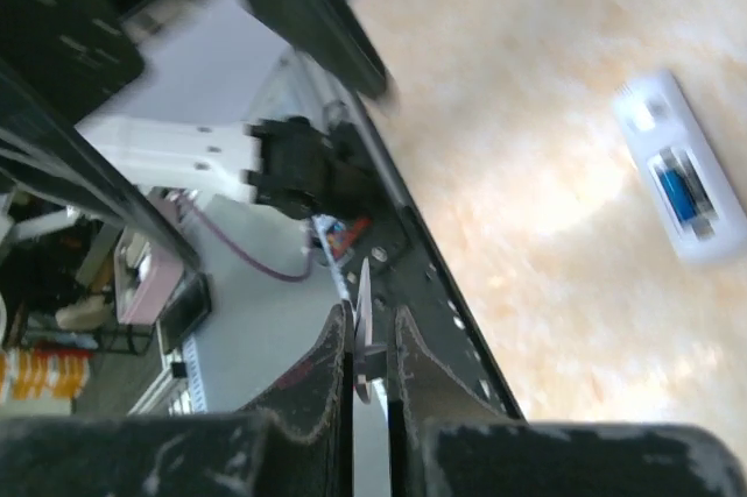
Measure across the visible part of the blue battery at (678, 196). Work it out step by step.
Actual size ≈ 3.8 cm
Edges: (665, 169), (690, 219)
Size in pixels = √((690 − 665)² + (219 − 169)²) = 56 px
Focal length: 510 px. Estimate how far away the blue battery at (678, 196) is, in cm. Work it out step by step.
Depth = focal length × actual size ÷ size in pixels = 510 × 3.8 ÷ 56 = 34.6 cm
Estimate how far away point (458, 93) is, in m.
0.511
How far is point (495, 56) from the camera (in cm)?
48.5
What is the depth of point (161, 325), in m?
0.886
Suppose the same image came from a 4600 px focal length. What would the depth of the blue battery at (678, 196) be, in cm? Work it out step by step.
Depth = focal length × actual size ÷ size in pixels = 4600 × 3.8 ÷ 56 = 312.1 cm
